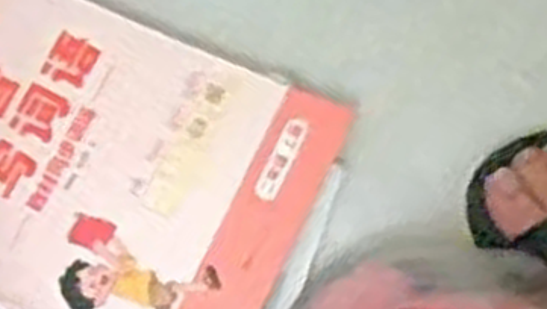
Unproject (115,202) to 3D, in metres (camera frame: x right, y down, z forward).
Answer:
(-0.089, 0.027, 0.670)

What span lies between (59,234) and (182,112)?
0.327 ft

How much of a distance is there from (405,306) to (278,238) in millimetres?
115

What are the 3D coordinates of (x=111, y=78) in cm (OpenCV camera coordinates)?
(-9.6, -4.5, 69.6)

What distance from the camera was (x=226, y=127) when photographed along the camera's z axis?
0.685m

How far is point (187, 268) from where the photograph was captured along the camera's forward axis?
658 millimetres

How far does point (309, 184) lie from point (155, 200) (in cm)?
8.9

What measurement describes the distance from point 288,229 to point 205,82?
0.327ft

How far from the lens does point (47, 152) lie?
0.679 meters

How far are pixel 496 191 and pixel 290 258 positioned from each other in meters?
0.125

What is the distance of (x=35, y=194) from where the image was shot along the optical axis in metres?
0.668

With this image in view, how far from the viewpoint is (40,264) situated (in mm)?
656

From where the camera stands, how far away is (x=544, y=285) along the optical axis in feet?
2.039

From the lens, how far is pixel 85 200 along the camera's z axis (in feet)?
2.196

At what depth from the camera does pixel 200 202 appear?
672 millimetres

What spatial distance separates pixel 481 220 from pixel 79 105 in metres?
0.242

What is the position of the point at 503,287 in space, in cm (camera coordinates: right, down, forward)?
(11.9, 6.9, 62.1)

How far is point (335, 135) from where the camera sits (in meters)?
0.692
